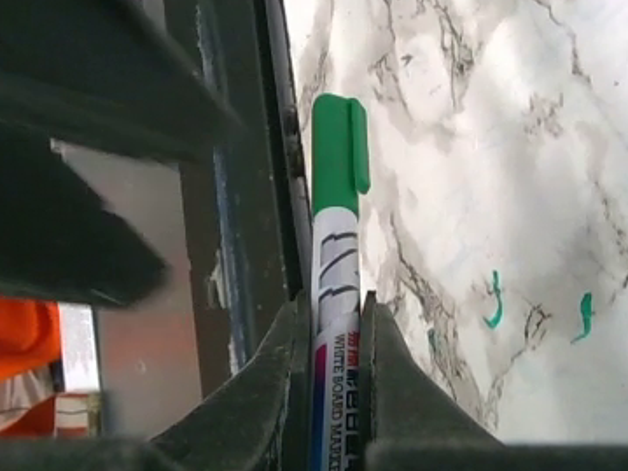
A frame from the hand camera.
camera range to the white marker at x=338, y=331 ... 13 centimetres
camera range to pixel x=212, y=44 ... 42 centimetres
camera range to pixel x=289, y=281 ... 35 centimetres
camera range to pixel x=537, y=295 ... 20 centimetres
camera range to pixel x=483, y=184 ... 22 centimetres
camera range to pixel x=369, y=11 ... 28 centimetres
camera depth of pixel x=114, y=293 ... 14 centimetres
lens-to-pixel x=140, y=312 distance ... 56 centimetres
